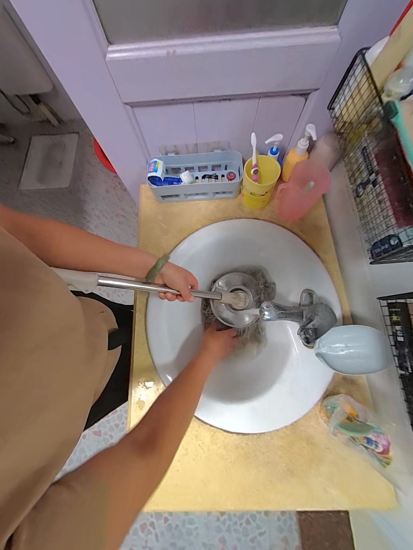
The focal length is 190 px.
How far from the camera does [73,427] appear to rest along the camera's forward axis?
19.8 centimetres

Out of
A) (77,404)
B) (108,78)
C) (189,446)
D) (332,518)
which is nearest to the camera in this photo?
(77,404)

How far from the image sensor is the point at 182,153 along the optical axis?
0.516 meters

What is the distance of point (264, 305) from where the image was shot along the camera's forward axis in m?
0.415

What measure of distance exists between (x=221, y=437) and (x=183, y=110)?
0.712m

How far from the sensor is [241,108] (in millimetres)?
434

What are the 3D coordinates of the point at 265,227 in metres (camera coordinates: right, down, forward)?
(0.160, -0.129, 0.515)

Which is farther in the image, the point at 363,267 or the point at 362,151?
the point at 363,267

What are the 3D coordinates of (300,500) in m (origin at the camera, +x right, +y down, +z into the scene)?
(0.179, 0.432, 0.366)

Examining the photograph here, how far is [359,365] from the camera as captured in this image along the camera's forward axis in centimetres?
35.4

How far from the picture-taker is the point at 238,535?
952 mm

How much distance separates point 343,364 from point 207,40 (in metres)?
0.626

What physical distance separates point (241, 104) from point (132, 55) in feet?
0.737

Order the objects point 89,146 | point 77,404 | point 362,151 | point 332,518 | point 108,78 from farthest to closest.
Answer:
point 89,146
point 332,518
point 108,78
point 362,151
point 77,404

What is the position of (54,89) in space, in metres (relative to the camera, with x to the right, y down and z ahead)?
(-0.982, -1.195, 1.234)

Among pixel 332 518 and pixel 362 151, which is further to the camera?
pixel 332 518

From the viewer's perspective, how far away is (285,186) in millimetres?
442

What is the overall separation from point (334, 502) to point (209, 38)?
0.859 m

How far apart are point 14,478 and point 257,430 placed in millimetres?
398

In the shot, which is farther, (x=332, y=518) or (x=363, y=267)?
(x=332, y=518)

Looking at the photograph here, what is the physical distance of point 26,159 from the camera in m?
1.536

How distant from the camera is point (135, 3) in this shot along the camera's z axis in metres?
0.301

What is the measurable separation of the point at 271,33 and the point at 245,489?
2.670ft
